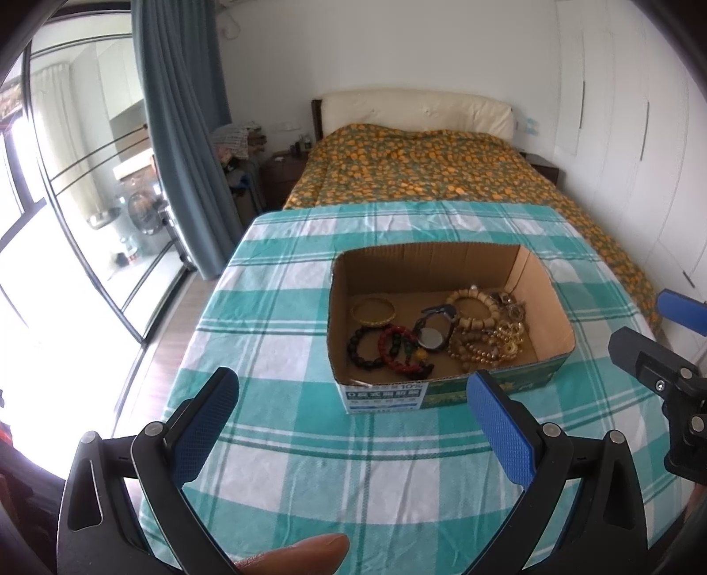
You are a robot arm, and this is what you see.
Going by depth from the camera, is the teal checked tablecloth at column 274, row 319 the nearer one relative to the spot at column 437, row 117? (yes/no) yes
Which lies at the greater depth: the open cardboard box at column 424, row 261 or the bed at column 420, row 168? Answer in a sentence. The bed, it's more distant.
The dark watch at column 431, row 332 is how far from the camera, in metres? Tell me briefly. Approximately 0.36 m.
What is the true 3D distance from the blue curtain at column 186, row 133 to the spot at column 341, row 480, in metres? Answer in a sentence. It's about 1.80 m.
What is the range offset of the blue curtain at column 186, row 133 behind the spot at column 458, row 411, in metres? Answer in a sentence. Depth difference is 0.92 m.
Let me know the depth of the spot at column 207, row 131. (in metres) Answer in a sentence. I'd say 1.38 m.
